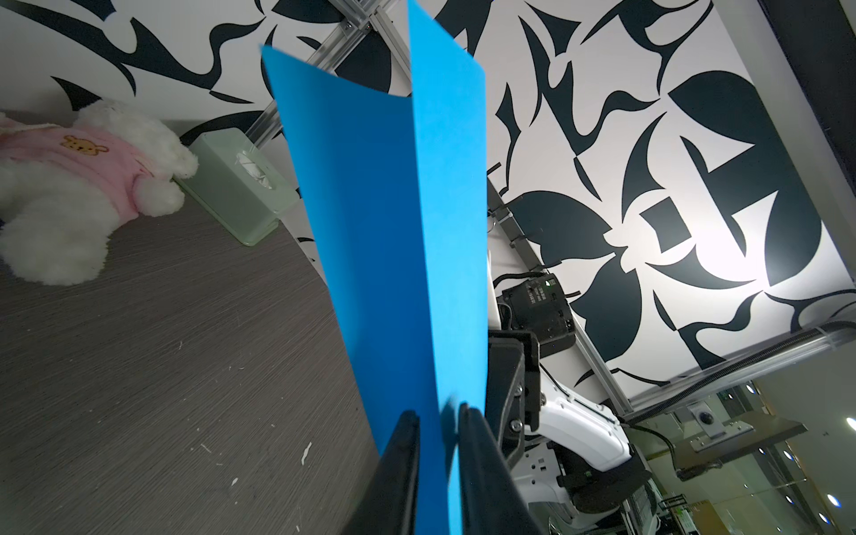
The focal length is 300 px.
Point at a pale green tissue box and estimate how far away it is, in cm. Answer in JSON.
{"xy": [239, 188], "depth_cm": 56.4}
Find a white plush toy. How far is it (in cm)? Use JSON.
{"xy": [87, 175], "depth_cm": 35.6}
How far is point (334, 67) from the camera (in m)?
0.685
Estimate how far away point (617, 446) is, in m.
0.374
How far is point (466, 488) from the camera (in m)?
0.069
